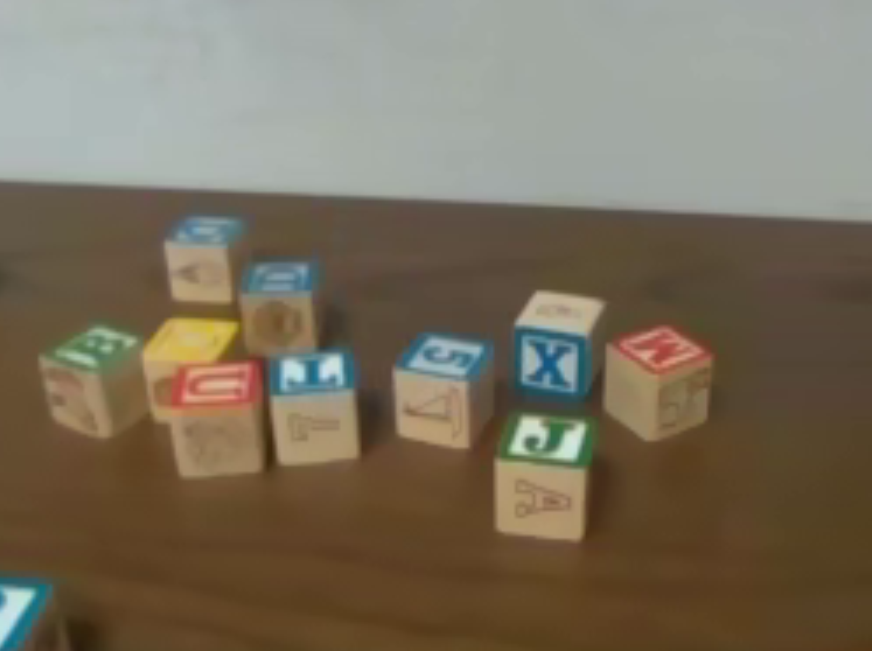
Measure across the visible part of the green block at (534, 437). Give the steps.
Real size: about 3.0 cm
Endpoints: (502, 434), (593, 445)
Size in the image = sqrt((593 - 502)^2 + (445 - 434)^2) = 92 px
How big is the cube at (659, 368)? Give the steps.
Real size: about 4.3 cm
Endpoints: (654, 439), (663, 328)
Size in the image = sqrt((663 - 654)^2 + (439 - 328)^2) = 111 px
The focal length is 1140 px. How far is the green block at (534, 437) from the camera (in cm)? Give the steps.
Distance from the camera = focal length * real size / size in the image = 1140 * 3.0 / 92 = 37.2 cm
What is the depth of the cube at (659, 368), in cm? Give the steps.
Distance from the camera = focal length * real size / size in the image = 1140 * 4.3 / 111 = 44.2 cm
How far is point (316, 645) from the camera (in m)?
0.340
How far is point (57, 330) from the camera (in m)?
0.502
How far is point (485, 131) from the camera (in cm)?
61.2
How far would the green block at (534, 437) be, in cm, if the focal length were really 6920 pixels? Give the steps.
Distance from the camera = focal length * real size / size in the image = 6920 * 3.0 / 92 = 225.7 cm
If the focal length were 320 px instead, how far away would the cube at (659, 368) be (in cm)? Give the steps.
Distance from the camera = focal length * real size / size in the image = 320 * 4.3 / 111 = 12.4 cm
